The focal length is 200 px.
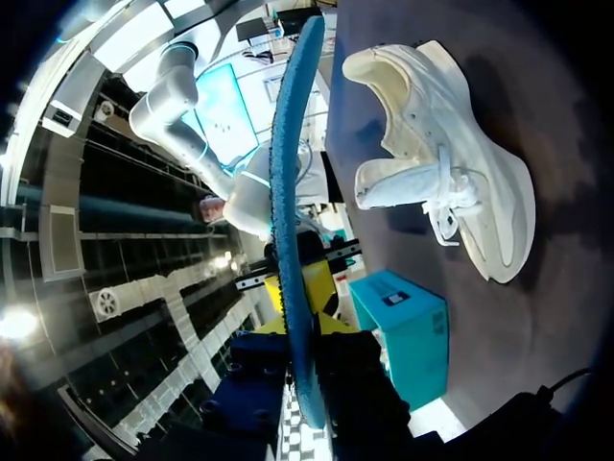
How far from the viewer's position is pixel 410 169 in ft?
0.409

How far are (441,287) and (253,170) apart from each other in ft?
1.353

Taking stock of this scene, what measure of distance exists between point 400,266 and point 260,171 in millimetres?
431

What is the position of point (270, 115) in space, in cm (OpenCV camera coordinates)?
(-61.1, -204.5, 301.9)

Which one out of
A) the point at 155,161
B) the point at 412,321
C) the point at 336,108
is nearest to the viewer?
the point at 412,321

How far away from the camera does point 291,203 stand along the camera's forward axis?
78 millimetres

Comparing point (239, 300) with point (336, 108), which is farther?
point (239, 300)

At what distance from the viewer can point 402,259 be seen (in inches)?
19.13

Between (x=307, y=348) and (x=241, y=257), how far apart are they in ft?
24.035

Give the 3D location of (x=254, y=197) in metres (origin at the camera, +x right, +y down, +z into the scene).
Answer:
(-0.089, -0.065, 0.341)

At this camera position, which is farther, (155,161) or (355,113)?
(155,161)

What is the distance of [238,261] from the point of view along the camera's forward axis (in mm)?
6987

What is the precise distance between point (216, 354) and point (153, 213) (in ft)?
13.751

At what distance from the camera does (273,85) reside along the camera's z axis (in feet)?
8.648

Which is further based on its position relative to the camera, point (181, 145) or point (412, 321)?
point (181, 145)

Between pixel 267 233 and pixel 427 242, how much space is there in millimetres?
307

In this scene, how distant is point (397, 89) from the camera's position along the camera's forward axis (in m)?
0.173

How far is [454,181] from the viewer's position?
0.398ft

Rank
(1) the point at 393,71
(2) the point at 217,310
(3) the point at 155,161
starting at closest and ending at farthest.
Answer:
1. (1) the point at 393,71
2. (3) the point at 155,161
3. (2) the point at 217,310

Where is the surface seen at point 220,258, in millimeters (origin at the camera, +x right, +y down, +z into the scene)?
(-2944, 819, 6531)

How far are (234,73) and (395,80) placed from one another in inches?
77.94

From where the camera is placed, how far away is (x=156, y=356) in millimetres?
2756

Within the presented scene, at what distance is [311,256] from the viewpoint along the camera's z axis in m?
0.211
